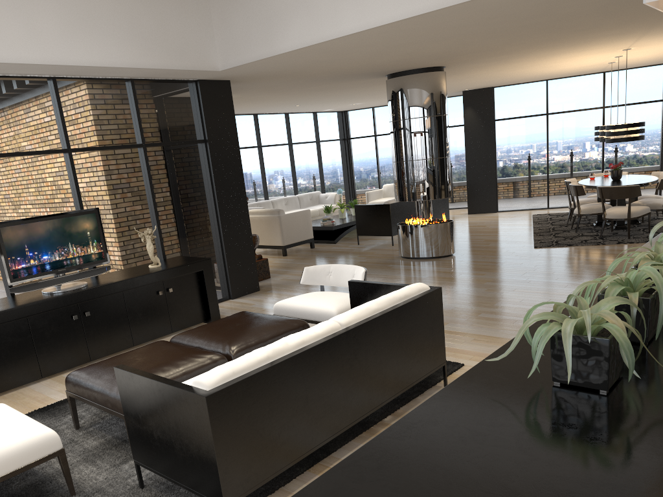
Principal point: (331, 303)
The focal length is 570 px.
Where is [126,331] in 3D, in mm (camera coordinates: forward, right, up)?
(5771, -2069, -287)

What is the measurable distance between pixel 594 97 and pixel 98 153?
10243 mm

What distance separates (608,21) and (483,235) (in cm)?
472

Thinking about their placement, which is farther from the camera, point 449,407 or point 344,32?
point 344,32

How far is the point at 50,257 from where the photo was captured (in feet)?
17.6

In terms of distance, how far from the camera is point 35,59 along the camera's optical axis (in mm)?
4950

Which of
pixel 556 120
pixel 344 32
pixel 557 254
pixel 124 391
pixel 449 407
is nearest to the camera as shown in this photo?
pixel 449 407

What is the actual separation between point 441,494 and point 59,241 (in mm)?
5211

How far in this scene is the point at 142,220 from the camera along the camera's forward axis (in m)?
6.55

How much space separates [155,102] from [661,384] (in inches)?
250

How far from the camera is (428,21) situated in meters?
4.99

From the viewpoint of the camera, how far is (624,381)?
1494 mm

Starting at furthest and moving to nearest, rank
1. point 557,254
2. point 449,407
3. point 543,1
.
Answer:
1. point 557,254
2. point 543,1
3. point 449,407

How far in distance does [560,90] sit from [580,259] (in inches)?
242

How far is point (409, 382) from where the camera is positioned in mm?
3764

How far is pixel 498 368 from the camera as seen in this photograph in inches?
65.6

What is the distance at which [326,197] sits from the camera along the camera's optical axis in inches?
544

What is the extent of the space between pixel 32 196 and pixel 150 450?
377cm

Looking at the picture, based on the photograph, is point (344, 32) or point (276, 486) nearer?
point (276, 486)

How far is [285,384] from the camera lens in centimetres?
289

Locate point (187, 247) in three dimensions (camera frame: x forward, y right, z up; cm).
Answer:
(705, -178, 69)

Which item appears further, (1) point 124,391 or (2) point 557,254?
(2) point 557,254

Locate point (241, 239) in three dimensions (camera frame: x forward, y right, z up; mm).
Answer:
(7540, -1191, 846)
